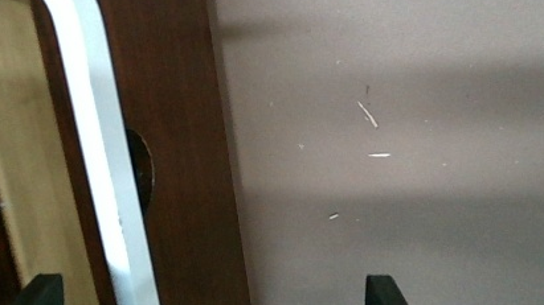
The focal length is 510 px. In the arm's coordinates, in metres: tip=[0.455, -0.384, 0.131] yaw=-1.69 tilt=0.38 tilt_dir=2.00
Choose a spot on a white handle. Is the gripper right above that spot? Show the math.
White handle: pixel (98, 169)
Where the gripper would land: (308, 138)
Error right in the image ~ -0.030 m
Error up in the image ~ 0.043 m, ignoring height (the point only appears below the landing spot because of the viewpoint)
Image right, in the arm's axes = (cos(yaw), sin(yaw)) = (cos(-1.69), sin(-1.69)) = (-0.119, -0.993)
Image up, in the arm's axes = (-sin(yaw), cos(yaw)) = (0.993, -0.119)
Move = error right * image right + error up * image up = -0.030 * (-0.119, -0.993) + 0.043 * (0.993, -0.119) = (0.046, 0.025) m
Goal = tip + move = (0.455, -0.384) + (0.046, 0.025) = (0.501, -0.359) m
Length of the move = sqrt(0.046**2 + 0.025**2) = 0.052 m
Lined up (within 0.02 m)? 0.052 >= 0.02, so no
